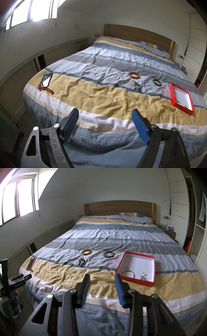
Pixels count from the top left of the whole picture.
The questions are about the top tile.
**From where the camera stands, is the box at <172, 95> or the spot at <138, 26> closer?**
the box at <172, 95>

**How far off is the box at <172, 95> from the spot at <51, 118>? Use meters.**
0.653 meters

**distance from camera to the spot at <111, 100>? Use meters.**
0.342 meters

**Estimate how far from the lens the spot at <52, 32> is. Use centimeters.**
82.8 centimeters

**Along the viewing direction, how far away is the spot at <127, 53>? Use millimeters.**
946 millimeters

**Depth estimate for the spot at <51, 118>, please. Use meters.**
0.257 meters

